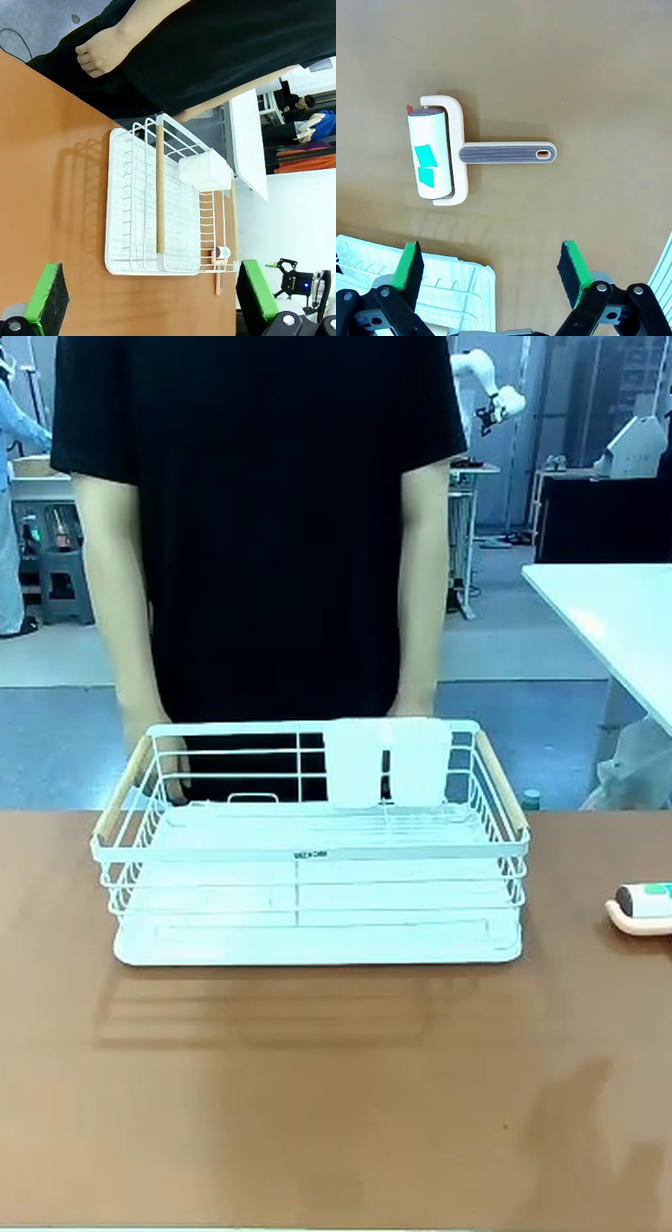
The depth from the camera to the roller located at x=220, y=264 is 958 mm.
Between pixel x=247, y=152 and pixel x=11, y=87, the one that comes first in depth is pixel x=11, y=87.
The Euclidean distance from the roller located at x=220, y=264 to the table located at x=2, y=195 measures 736 mm.
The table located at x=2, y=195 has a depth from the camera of 404 mm.
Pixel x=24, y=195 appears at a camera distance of 440 mm.
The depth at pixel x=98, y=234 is 567 mm.
